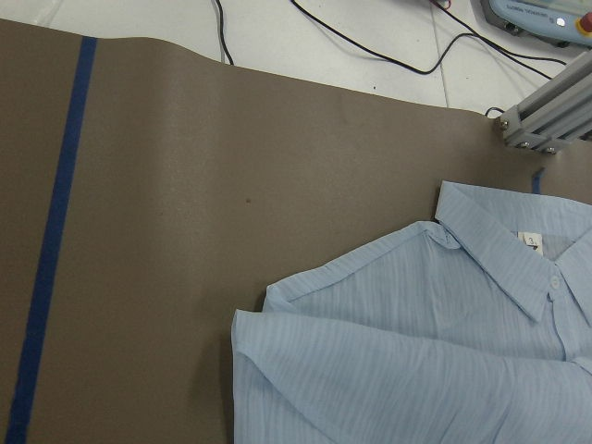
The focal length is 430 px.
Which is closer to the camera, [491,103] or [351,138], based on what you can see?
[351,138]

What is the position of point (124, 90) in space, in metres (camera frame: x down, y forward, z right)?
(-0.096, 0.307, -0.123)

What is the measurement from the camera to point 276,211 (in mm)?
315

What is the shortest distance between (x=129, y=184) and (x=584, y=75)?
1.160ft

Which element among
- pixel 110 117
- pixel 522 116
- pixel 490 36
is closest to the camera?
pixel 110 117

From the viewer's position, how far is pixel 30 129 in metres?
0.277

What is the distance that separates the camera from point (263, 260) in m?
0.299

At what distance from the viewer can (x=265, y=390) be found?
0.267 meters

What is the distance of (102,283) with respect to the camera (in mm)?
259

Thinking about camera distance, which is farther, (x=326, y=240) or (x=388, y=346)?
(x=326, y=240)

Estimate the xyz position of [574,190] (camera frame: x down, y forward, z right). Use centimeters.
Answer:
(-3.4, 42.9, 27.9)

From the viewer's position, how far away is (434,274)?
1.116 feet

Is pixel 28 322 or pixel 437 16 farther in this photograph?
pixel 437 16

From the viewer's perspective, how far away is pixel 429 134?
39.1 centimetres

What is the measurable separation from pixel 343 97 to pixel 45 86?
8.91 inches

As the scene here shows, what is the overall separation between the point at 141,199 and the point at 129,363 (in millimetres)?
103

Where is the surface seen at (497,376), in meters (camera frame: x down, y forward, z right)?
(0.116, 0.326, 0.152)

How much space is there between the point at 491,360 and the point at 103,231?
0.293m

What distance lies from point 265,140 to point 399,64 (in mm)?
314

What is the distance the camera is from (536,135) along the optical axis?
0.398 metres

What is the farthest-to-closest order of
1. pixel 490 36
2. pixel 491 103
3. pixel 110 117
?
pixel 490 36 > pixel 491 103 > pixel 110 117

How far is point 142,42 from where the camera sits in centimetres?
32.4

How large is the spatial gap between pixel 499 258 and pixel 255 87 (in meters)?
0.248
